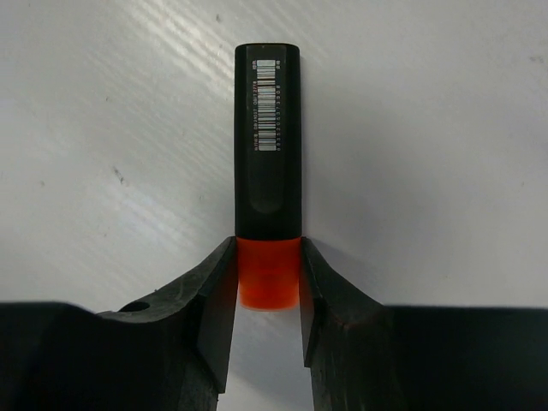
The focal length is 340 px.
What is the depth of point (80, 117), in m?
0.136
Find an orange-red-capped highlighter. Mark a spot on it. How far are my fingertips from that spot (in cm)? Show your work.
Where the fingertips would meet: pixel (268, 246), depth: about 14.9 cm
Orange-red-capped highlighter: pixel (267, 76), depth: about 12.1 cm
Forward = object depth - fingertip depth = 12.1 - 14.9 = -2.8 cm
Right of the fingertips: about 0.1 cm
Down from the fingertips: about -6.5 cm
Distance = sqrt(forward^2 + right^2 + down^2) = sqrt((-2.8)^2 + 0.1^2 + (-6.5)^2) = 7.1 cm
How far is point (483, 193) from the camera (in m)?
0.142
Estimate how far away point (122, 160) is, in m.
0.140
